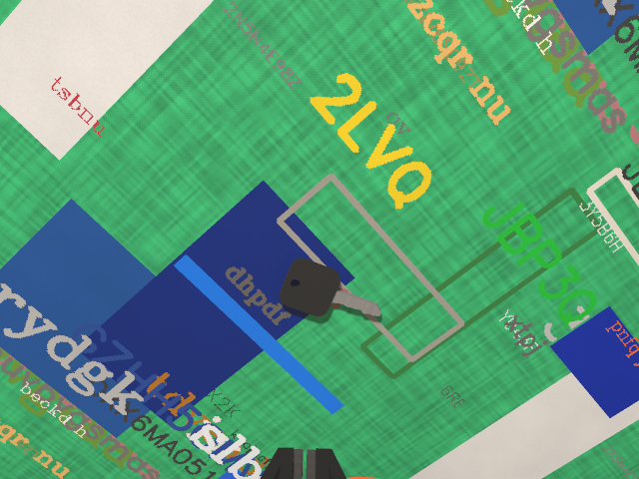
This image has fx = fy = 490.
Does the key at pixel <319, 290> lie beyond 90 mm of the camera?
Yes

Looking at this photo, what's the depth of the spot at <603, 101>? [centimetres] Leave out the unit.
17.8

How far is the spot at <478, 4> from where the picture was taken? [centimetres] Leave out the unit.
16.7

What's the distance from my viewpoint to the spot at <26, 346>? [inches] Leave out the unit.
8.3

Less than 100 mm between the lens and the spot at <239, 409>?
No

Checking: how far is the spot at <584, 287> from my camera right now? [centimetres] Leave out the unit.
20.3

